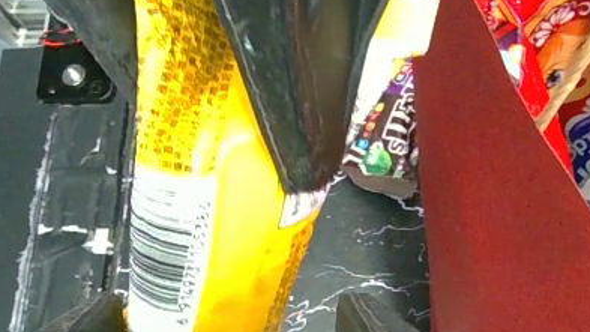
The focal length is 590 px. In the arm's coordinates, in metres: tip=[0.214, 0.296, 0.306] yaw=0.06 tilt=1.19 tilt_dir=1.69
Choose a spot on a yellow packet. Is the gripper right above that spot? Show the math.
Yellow packet: pixel (219, 238)
Going straight down, the gripper lands at: (230, 303)
Error right in the picture ≈ 0.005 m
Error up in the picture ≈ 0.005 m
Picture right, in the arm's axes = (cos(yaw), sin(yaw)) = (cos(0.06), sin(0.06)) = (0.998, 0.060)
Picture up, in the arm's axes = (-sin(yaw), cos(yaw)) = (-0.060, 0.998)
Move = error right × picture right + error up × picture up = 0.005 × (0.998, 0.060) + 0.005 × (-0.060, 0.998) = (0.005, 0.005) m
Target = tip + move = (0.214, 0.296) + (0.005, 0.005) = (0.219, 0.301) m
Length of the move = √(0.005² + 0.005²) = 0.007 m
Lined up (within 0.02 m)? 0.007 < 0.02, so yes
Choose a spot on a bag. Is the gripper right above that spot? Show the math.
Bag: pixel (539, 298)
Going straight down, the gripper lands at: (230, 303)
Error right in the picture ≈ 0.099 m
Error up in the picture ≈ 0.012 m
Picture right, in the arm's axes = (cos(yaw), sin(yaw)) = (cos(0.06), sin(0.06)) = (0.998, 0.060)
Picture up, in the arm's axes = (-sin(yaw), cos(yaw)) = (-0.060, 0.998)
Move = error right × picture right + error up × picture up = 0.099 × (0.998, 0.060) + 0.012 × (-0.060, 0.998) = (0.098, 0.018) m
Target = tip + move = (0.214, 0.296) + (0.098, 0.018) = (0.312, 0.314) m
Length of the move = √(0.098² + 0.018²) = 0.100 m
Lined up (within 0.02 m)? 0.100 ≥ 0.02, so no
